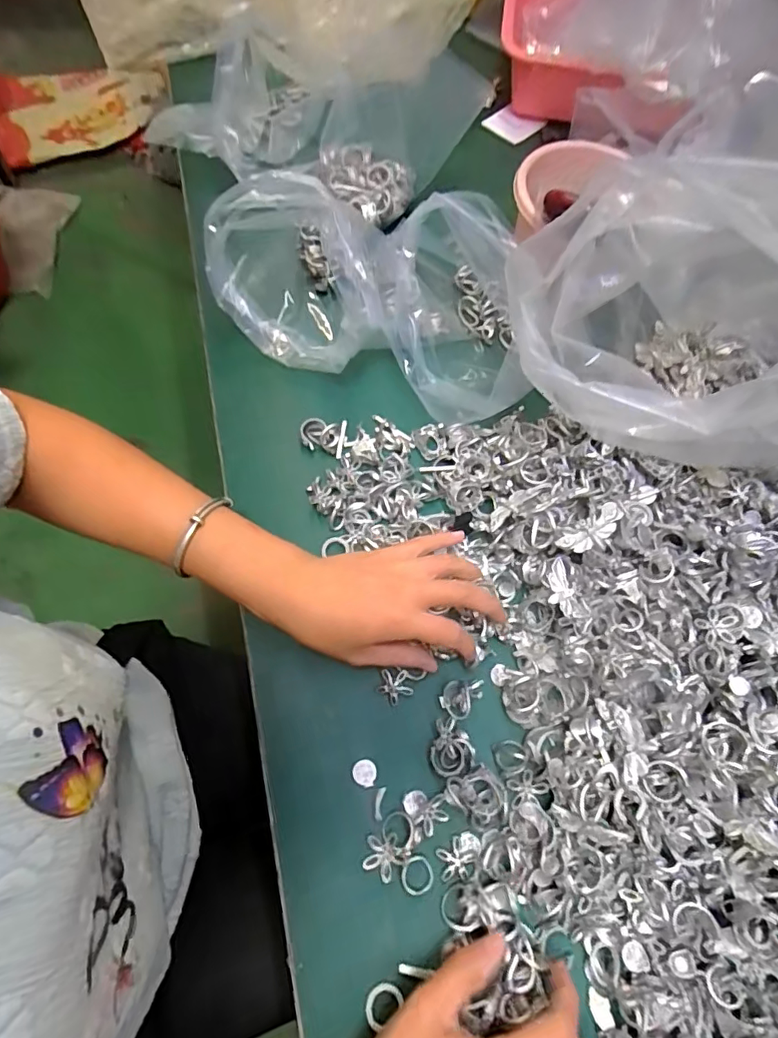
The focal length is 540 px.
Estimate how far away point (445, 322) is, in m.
0.388
